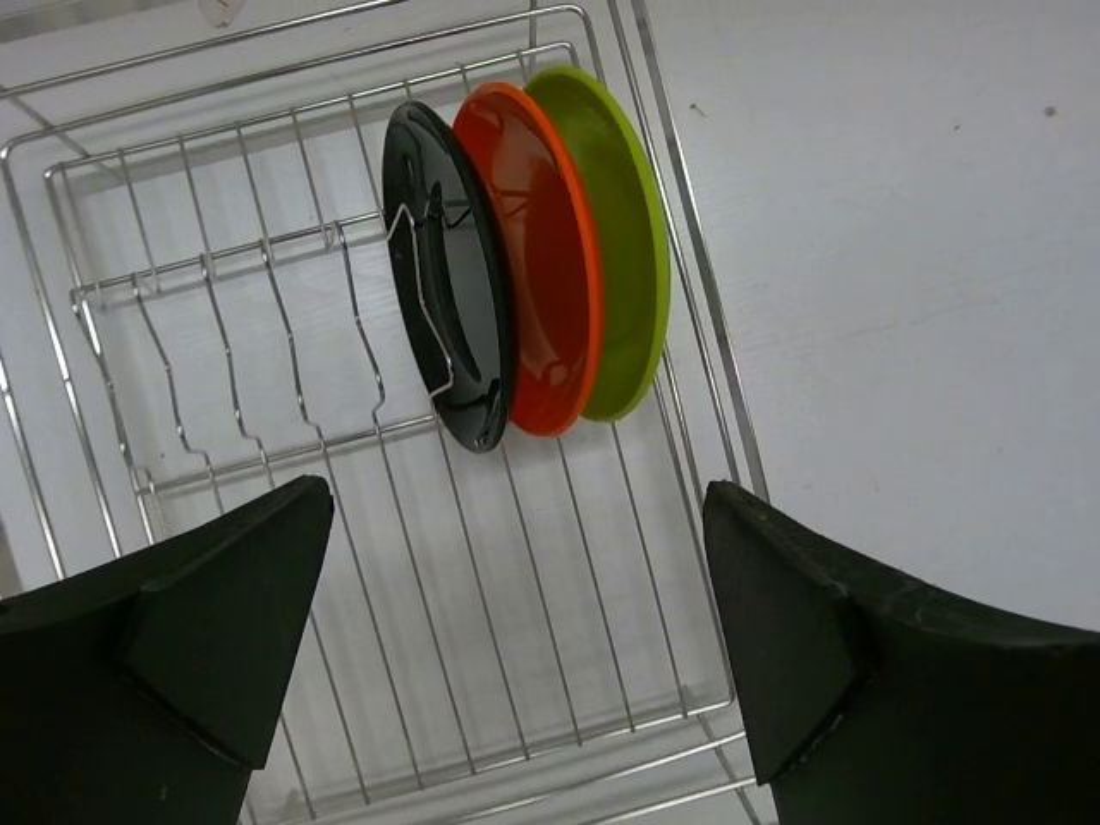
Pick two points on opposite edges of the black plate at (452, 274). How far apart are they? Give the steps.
Actual size: about 13.9 cm
Opposite edges: (416, 102), (486, 450)
Size in pixels = sqrt((486 - 416)^2 + (450 - 102)^2) = 355 px
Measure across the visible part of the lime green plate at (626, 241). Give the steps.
Actual size: about 12.9 cm
Opposite edges: (580, 70), (638, 405)
Size in pixels = sqrt((638 - 580)^2 + (405 - 70)^2) = 340 px
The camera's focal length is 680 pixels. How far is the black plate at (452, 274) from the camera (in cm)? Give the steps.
Distance from the camera = focal length * actual size / size in pixels = 680 * 13.9 / 355 = 26.6 cm
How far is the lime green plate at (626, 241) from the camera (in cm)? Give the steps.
Distance from the camera = focal length * actual size / size in pixels = 680 * 12.9 / 340 = 25.8 cm
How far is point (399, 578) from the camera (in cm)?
37.9
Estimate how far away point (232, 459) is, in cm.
37.2
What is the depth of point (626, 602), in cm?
38.6
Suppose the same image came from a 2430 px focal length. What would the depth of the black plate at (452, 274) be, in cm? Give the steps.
Distance from the camera = focal length * actual size / size in pixels = 2430 * 13.9 / 355 = 95.1 cm
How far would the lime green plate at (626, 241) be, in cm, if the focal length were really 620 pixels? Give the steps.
Distance from the camera = focal length * actual size / size in pixels = 620 * 12.9 / 340 = 23.5 cm
